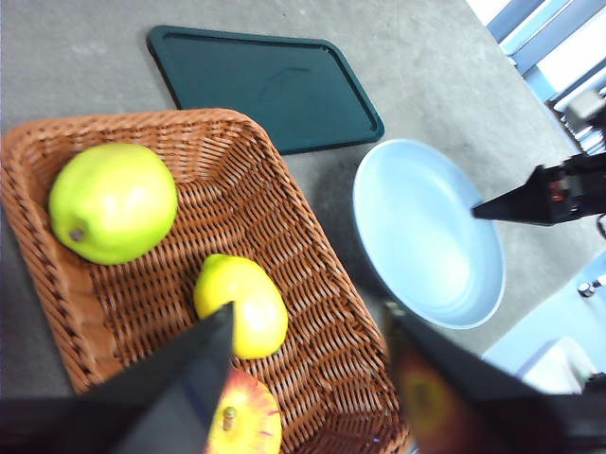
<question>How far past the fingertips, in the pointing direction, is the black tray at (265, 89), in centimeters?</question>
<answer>Roughly 40.8cm ahead of the tips.</answer>
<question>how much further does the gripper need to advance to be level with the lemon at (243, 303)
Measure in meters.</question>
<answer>It's 0.144m.</answer>
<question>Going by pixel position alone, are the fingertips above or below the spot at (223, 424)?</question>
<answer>In the 2D image, the fingertips are above the spot at (223, 424).</answer>
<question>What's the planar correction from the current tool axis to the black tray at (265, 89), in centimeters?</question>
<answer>Move 5.2cm to the left and 4.7cm up.</answer>
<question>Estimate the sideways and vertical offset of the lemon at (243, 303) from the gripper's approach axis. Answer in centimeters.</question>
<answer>It's 4.5cm to the left and 7.5cm down.</answer>
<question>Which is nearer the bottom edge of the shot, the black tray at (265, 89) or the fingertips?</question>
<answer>The fingertips are closer to the bottom edge than the black tray at (265, 89).</answer>
